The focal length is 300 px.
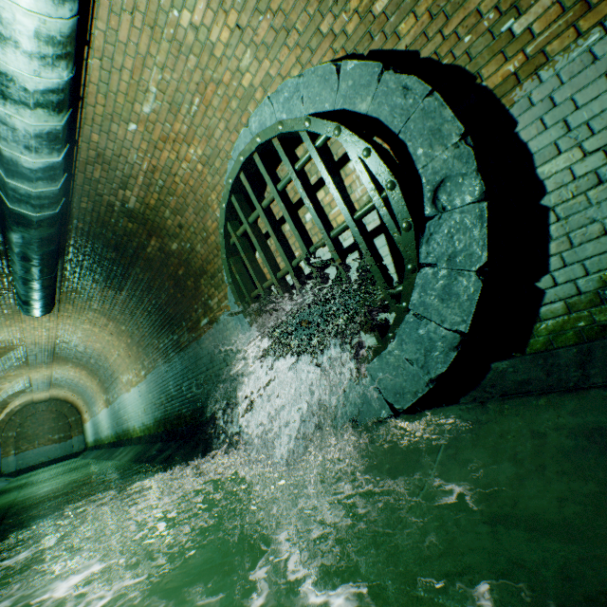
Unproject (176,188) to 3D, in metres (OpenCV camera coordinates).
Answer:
(-1.94, -1.77, 4.66)

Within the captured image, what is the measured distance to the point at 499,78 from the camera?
2.05 metres

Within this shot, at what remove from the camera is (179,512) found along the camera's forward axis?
308 centimetres

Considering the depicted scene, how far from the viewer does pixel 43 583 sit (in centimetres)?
248

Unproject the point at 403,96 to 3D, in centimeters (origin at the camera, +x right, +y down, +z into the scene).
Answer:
(74, -153, 225)

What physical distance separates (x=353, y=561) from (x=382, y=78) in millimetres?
3093

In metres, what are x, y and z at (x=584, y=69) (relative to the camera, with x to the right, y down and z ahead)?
(1.62, -1.35, 1.75)

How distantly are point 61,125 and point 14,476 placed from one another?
2697 cm

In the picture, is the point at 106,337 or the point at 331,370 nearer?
the point at 331,370

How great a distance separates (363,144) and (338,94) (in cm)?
73

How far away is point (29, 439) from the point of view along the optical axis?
72.1 feet

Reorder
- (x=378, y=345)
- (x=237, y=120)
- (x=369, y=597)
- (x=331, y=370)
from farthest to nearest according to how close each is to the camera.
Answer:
(x=237, y=120), (x=331, y=370), (x=378, y=345), (x=369, y=597)

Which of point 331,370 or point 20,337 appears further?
point 20,337

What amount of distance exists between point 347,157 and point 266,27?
1.43 meters

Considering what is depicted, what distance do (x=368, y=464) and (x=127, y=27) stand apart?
4.66m

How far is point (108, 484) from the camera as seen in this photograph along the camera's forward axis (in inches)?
253

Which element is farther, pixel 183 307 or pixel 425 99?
pixel 183 307

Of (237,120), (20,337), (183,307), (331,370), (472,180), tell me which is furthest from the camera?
(20,337)

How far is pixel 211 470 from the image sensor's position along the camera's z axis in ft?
13.0

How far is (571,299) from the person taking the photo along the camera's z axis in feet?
6.12

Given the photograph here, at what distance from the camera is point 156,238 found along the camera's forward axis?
224 inches

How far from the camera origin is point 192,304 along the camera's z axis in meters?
6.07

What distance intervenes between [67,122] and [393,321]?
3812 millimetres
